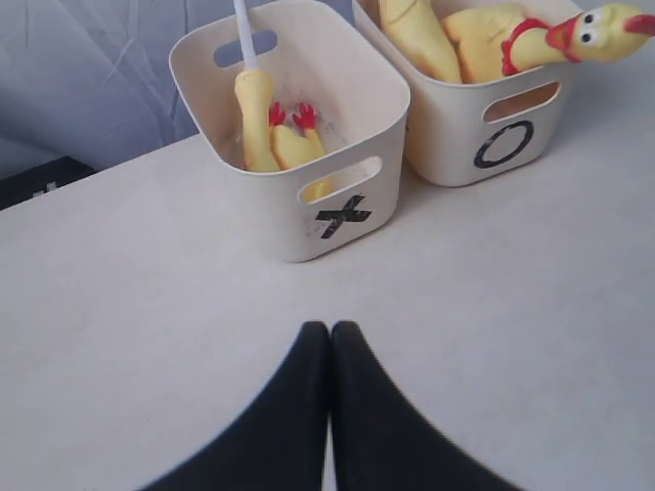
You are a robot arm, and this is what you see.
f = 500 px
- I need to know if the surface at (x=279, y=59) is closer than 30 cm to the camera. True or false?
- false
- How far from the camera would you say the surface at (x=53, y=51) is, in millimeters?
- 665 mm
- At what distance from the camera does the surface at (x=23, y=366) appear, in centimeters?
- 46.9 cm
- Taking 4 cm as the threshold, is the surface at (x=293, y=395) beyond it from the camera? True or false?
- true
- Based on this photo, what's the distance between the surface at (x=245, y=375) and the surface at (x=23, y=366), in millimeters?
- 210 mm
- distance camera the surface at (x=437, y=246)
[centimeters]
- 50.7 cm
